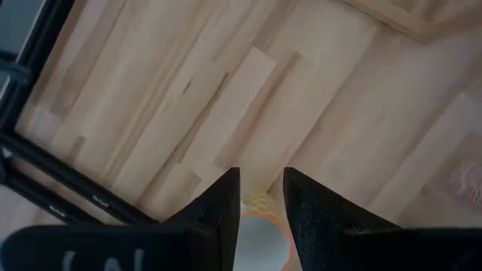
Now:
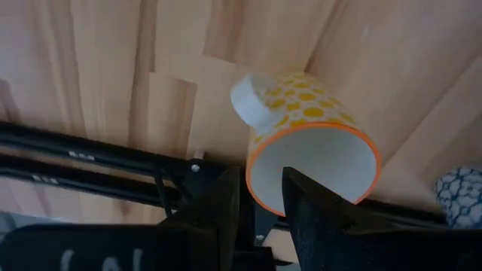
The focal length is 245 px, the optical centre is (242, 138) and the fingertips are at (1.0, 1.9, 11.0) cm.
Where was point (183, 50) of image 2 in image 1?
[202, 157]
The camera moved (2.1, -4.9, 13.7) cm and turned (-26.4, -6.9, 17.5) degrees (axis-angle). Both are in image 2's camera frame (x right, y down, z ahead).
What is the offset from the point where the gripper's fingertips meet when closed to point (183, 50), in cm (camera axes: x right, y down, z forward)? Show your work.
Same point in image 1: (202, 157)
Lens distortion: small
Without the rotation = (202, 157) rotated by (26.4, 6.9, -17.5) degrees = (220, 49)
Shift in x = 220 - 183 = 37 px
Pixels from centre = 220 - 242 = -22 px
Depth = (focal length * move right - pixels from centre * move ahead) / shift = (245 * 2.1 - (-22) * 13.7) / 37 = (514.5 - (-301.4)) / 37 = 815.9 / 37 = 22.1 cm
Right of the camera = (x - centre x) * depth / focal length = (183 - 242) * 22.1 / 245 = -5.3 cm
Down from the camera = (y - centre y) * depth / focal length = (50 - 138) * 22.1 / 245 = -7.9 cm
From the fingertips = (right, down, depth) - fingertips = (-5.3, -7.9, 22.1) - (1.0, 1.9, 11.0) = (-6.3, -9.8, 11.1) cm
Would the fingertips close on that exact spot? no
